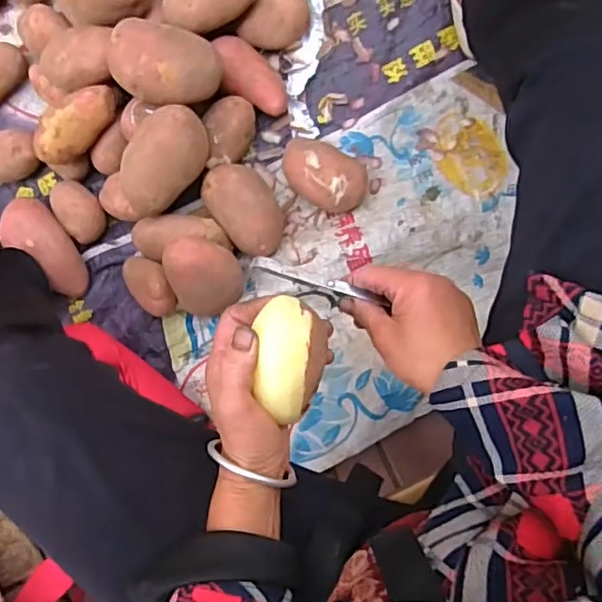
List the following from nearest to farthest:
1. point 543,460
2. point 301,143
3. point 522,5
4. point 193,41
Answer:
point 543,460 → point 522,5 → point 193,41 → point 301,143

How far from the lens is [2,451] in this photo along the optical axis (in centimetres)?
40.3

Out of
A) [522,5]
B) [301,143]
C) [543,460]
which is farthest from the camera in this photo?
[301,143]

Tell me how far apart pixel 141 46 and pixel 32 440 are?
458mm

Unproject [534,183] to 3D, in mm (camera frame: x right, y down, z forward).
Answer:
(161, -81, 447)

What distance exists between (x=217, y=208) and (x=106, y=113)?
169 millimetres

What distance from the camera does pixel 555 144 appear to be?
0.420 metres

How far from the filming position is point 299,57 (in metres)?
0.773

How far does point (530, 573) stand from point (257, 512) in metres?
0.174

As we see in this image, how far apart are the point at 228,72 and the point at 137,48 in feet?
0.383

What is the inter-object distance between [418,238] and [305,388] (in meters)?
0.385

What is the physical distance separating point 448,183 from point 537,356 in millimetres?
370

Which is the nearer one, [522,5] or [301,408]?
[301,408]

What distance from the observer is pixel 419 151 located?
2.565ft

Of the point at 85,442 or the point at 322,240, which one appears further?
the point at 322,240

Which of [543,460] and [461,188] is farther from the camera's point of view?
[461,188]

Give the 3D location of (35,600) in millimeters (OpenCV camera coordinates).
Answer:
(-332, 374, 718)

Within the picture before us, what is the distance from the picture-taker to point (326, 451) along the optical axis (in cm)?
70.6

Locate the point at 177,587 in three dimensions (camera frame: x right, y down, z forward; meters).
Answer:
(-0.080, 0.186, 0.380)

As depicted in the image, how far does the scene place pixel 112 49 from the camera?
0.679 meters

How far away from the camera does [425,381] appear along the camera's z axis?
0.436m

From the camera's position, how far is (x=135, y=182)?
68.7 cm

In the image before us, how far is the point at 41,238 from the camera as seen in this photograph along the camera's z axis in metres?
0.747
